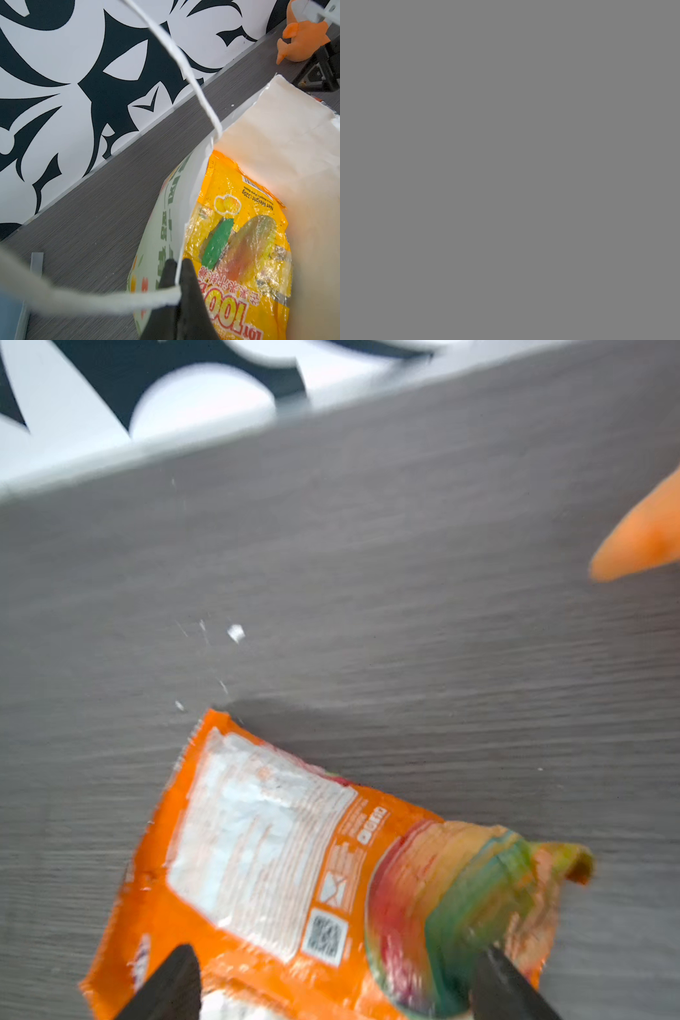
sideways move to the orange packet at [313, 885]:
6 mm to the left
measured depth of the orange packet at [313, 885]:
131 mm
